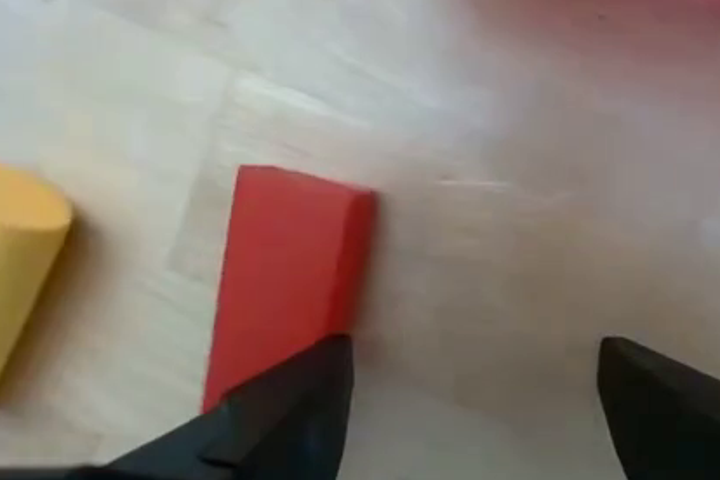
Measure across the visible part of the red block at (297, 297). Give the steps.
Actual span ≈ 2.8 cm
Edges: (221, 285), (354, 306)
Span in pixels = √((354 - 221)² + (306 - 285)²) = 135 px
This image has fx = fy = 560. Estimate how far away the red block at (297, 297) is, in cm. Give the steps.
Depth = focal length · actual span / span in pixels = 560 · 2.8 / 135 = 11.6 cm
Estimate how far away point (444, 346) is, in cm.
12.4
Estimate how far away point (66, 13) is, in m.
0.128
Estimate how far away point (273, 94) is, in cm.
12.2
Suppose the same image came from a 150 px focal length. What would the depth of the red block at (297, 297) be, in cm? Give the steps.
Depth = focal length · actual span / span in pixels = 150 · 2.8 / 135 = 3.1 cm
